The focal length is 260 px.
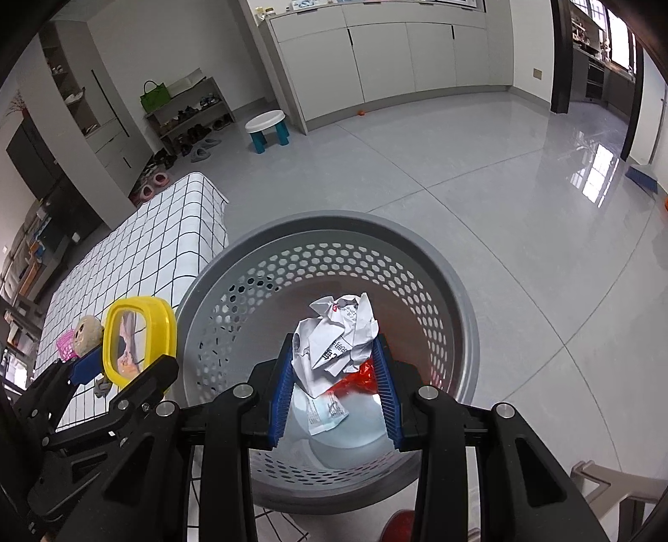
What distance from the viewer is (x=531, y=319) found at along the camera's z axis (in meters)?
0.547

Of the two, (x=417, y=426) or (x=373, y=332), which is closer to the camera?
(x=417, y=426)

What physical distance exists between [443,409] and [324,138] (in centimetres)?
156.8

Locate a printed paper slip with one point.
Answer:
(325, 413)

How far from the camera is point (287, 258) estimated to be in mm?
292

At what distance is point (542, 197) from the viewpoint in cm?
78.6

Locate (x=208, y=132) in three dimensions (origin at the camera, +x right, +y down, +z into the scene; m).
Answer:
(-1.357, -1.521, 2.288)

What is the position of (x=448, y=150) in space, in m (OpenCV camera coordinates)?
(0.554, -0.595, 1.080)

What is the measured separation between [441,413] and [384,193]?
0.990 meters

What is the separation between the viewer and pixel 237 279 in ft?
0.887

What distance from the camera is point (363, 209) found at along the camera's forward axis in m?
0.949

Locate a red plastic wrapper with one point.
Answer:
[359, 379]

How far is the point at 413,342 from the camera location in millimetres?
271

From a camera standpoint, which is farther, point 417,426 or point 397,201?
point 397,201

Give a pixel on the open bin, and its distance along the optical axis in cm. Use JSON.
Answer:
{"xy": [438, 299], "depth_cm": 20.1}

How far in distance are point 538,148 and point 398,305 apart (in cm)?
147.9

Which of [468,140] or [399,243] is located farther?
[468,140]

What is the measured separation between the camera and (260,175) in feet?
4.300

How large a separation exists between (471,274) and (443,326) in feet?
1.886

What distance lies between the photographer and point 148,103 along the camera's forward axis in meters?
1.673
